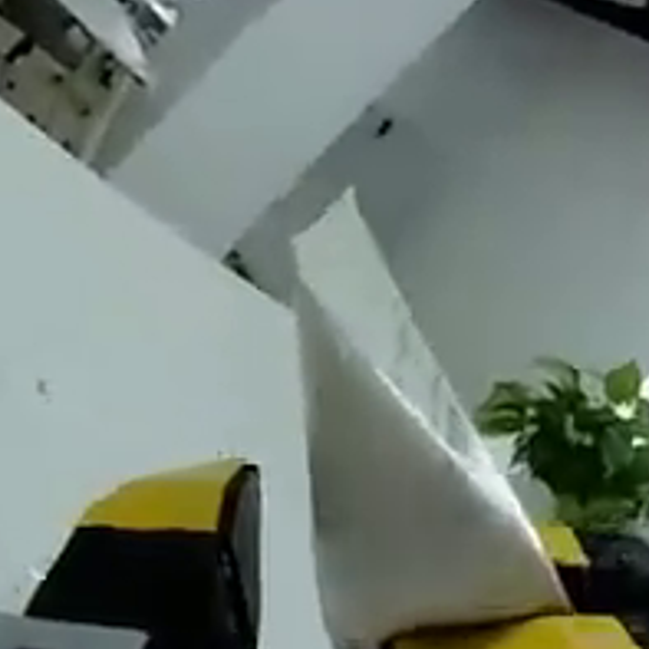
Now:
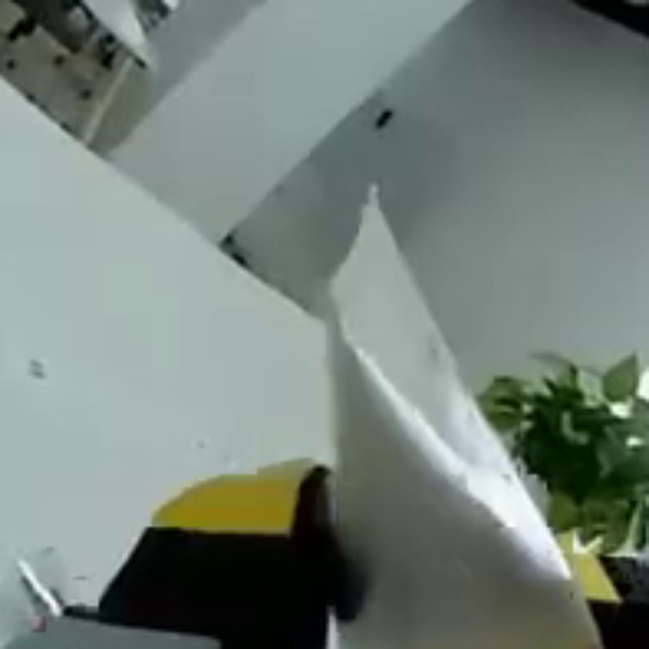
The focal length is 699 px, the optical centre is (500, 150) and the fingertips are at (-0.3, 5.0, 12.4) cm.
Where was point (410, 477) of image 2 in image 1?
[372, 433]
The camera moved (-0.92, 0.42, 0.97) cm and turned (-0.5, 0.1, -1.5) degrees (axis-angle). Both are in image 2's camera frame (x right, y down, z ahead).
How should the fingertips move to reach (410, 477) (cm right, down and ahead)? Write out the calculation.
In image 1: (372, 433)
Lens distortion: too large to triangulate
Depth by eye ≈ 8.4 cm
Right of the camera ≈ -1.2 cm
Down from the camera ≈ 4.3 cm
Offset = (right, down, depth) − fingertips = (-1.2, 4.3, 8.4) − (-0.3, 5.0, 12.4) = (-0.9, -0.7, -4.0) cm
Between the fingers? maybe
